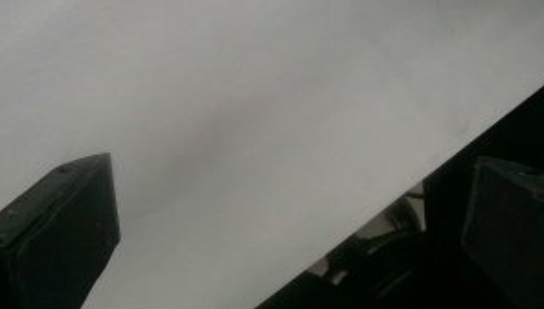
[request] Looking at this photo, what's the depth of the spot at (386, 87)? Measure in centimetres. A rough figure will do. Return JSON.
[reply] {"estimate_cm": 22}
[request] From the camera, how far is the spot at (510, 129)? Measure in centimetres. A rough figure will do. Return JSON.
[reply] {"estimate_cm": 39}
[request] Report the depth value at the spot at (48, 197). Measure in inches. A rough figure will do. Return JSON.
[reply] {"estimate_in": 3}
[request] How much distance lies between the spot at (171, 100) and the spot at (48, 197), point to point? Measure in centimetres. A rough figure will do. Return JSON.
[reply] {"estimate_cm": 13}
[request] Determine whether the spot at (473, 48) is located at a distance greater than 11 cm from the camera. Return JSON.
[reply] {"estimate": true}
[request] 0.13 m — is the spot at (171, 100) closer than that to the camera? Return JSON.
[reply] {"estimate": false}
